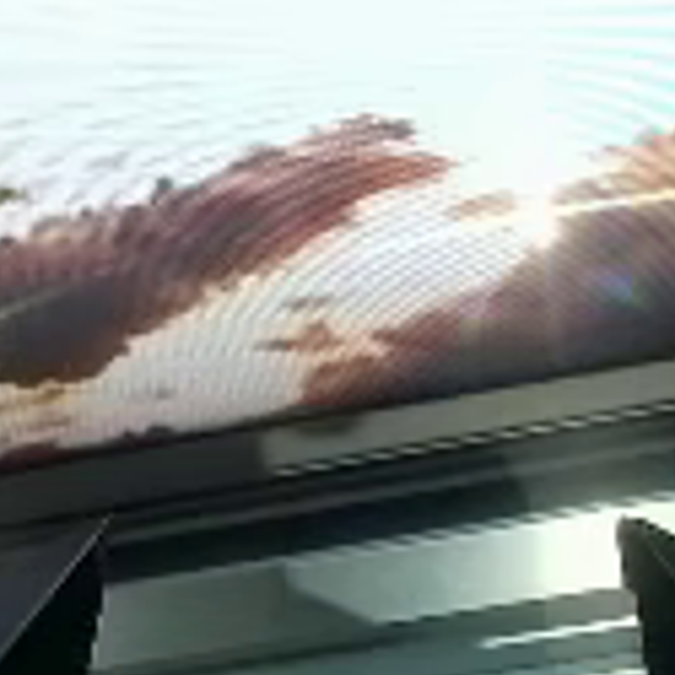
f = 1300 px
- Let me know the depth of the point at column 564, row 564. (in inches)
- Approximately 11 in
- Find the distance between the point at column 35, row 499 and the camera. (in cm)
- Approximately 27 cm
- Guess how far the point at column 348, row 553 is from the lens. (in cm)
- Approximately 28 cm
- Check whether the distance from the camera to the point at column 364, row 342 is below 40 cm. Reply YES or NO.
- YES
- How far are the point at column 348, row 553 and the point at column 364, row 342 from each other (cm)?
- Approximately 5 cm
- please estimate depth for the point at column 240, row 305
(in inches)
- Approximately 10 in
